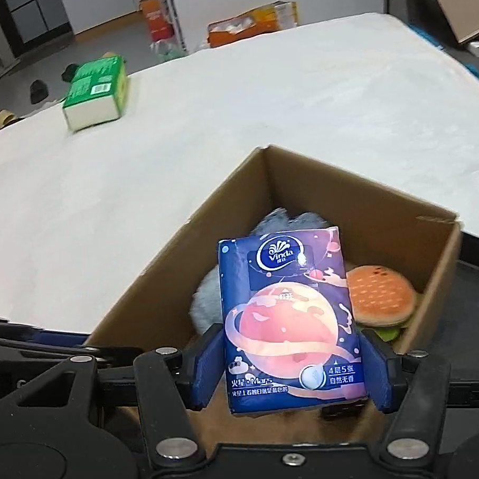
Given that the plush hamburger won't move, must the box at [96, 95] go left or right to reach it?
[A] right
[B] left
A
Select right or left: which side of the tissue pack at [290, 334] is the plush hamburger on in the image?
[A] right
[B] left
A
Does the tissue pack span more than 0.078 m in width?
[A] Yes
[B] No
B
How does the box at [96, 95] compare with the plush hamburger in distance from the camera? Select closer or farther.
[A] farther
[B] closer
A
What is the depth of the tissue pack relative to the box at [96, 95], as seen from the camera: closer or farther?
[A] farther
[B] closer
B
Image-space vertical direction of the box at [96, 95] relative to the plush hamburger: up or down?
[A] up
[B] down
A
